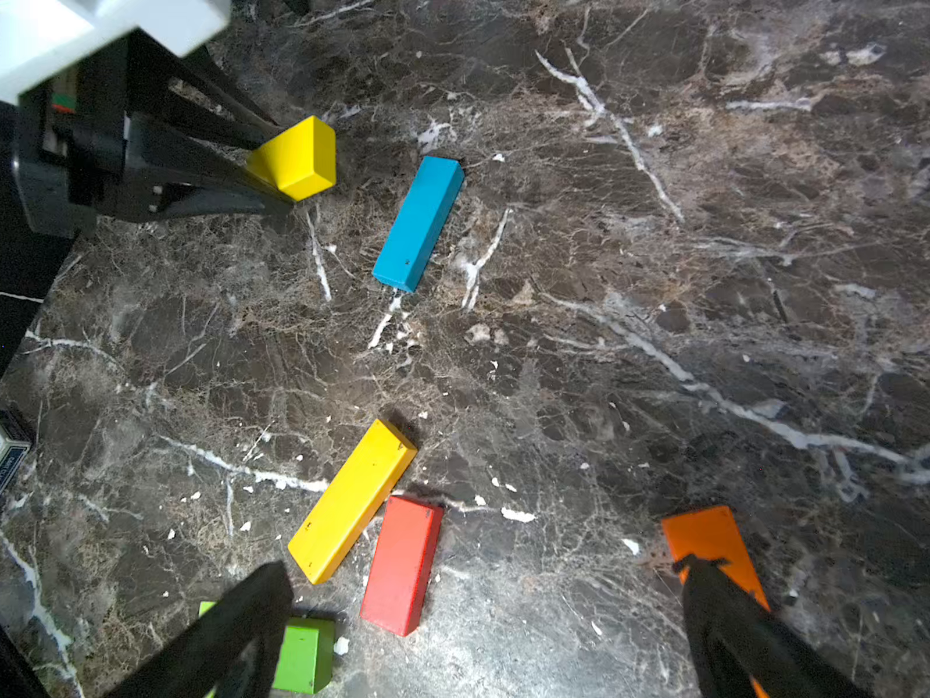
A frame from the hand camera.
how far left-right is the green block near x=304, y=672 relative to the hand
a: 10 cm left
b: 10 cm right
a: 10 cm left
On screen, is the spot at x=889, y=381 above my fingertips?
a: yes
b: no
a: yes
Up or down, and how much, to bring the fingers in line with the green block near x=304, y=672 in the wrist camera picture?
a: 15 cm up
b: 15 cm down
b: 15 cm down
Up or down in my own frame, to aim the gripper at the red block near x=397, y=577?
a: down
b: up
a: down
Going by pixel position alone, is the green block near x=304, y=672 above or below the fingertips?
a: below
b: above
a: below
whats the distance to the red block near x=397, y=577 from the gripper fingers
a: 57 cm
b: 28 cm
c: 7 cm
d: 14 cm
d: 14 cm
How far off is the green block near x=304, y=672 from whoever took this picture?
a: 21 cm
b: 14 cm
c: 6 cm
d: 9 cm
a: 21 cm
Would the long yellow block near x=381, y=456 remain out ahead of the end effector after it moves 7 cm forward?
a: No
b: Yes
b: Yes
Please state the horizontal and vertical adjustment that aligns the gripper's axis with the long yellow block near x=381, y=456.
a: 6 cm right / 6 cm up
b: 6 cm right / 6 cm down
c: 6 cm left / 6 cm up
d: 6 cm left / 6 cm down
d: 6 cm left / 6 cm down
